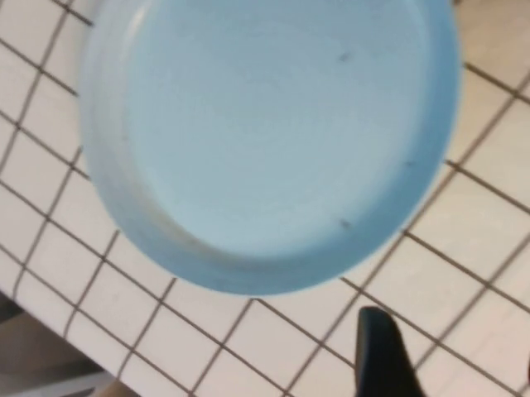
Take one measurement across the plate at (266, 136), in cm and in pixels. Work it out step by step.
Physical size ≈ 21.6 cm
Edges: (84, 147), (445, 147)
Apparent size = 445 - 84 = 361 px
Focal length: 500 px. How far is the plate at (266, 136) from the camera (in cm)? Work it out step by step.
Distance = focal length · physical size / apparent size = 500 · 21.6 / 361 = 29.9 cm
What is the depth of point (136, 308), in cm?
36.0
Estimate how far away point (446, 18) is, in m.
0.236
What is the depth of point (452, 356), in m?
0.289
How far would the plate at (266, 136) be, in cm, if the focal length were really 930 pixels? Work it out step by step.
Distance = focal length · physical size / apparent size = 930 · 21.6 / 361 = 55.6 cm
